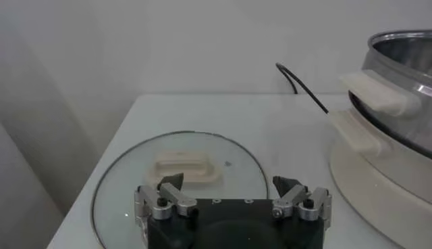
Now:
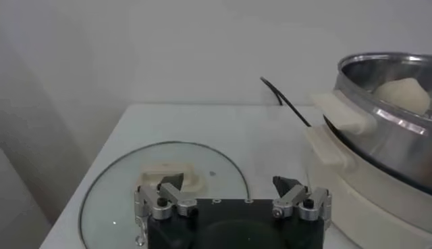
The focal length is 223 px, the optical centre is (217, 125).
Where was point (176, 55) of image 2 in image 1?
[187, 41]
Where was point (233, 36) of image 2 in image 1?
[247, 21]
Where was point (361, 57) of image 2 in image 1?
[392, 36]
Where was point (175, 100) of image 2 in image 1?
[186, 90]
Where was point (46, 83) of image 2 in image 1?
[56, 73]
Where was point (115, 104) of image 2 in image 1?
[124, 94]
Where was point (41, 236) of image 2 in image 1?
[54, 228]
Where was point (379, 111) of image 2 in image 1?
[421, 87]
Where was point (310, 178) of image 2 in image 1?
[333, 169]
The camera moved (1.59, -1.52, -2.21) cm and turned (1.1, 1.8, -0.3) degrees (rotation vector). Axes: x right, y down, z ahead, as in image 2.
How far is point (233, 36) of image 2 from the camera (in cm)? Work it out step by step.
Match in image 1: (247, 21)
Lens distortion: small
Corrected for the turn = (247, 21) rotated by (-1.1, -1.8, 0.3) degrees = (240, 27)
Disparity in y = 27 − 36 = -9 px, too small to triangulate
Estimated depth ≈ 55.7 cm
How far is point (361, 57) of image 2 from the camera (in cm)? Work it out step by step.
Match in image 1: (392, 36)
Lens distortion: small
Corrected for the turn = (392, 36) rotated by (-1.1, -1.8, 0.3) degrees = (380, 44)
Disparity in x = 380 − 361 = 19 px
Pixels from centre = 380 − 217 = 163 px
Depth = (focal length × move right − pixels from centre × move ahead) / disparity = (223 × 1.59 − 163 × (-2.21)) / 19 = (354.57 − (-360.23)) / 19 = 714.8 / 19 = 37.6 cm
